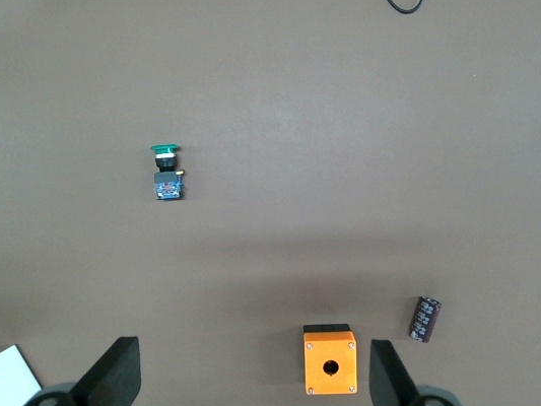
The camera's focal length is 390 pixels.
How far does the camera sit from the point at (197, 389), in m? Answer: 0.62 metres.
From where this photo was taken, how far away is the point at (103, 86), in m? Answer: 0.59 metres.
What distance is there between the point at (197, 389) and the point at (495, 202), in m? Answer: 0.54 metres.
